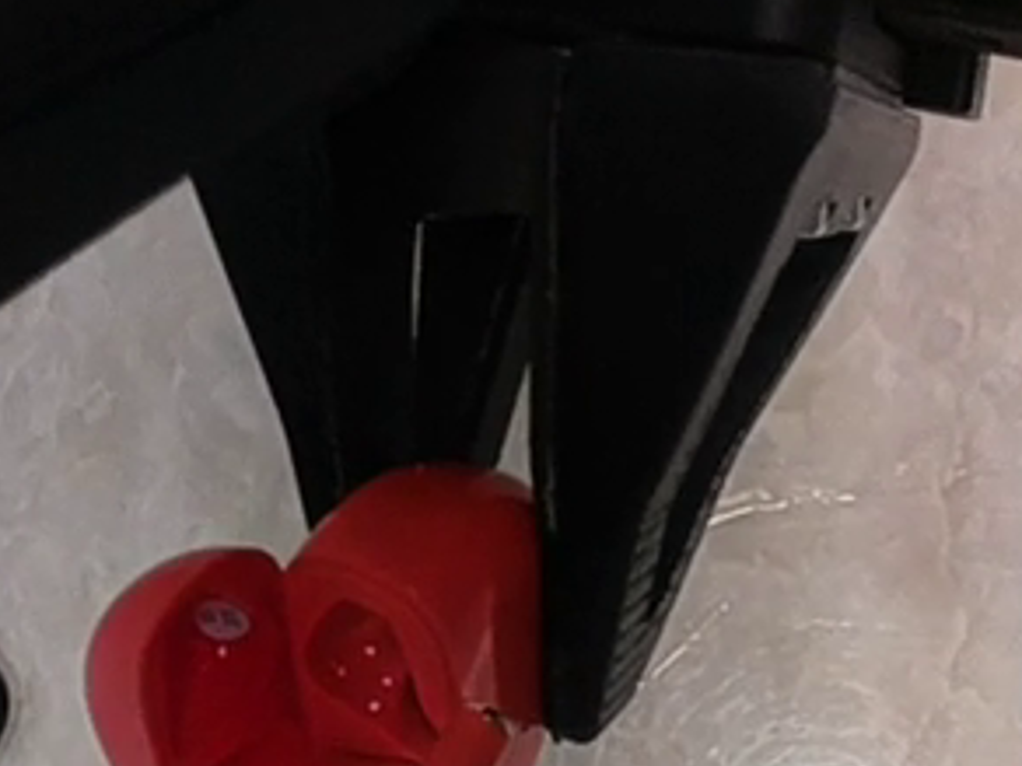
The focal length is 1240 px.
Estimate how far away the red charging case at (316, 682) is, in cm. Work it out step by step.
Physical span: about 4.4 cm
Endpoints: (92, 697), (536, 668)
Apparent span = sqrt((536 - 92)^2 + (697 - 668)^2) = 445 px
Depth = focal length * physical span / apparent span = 1240 * 4.4 / 445 = 12.3 cm
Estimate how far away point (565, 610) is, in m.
0.118
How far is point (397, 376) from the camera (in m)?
0.129
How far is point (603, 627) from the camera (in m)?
0.118
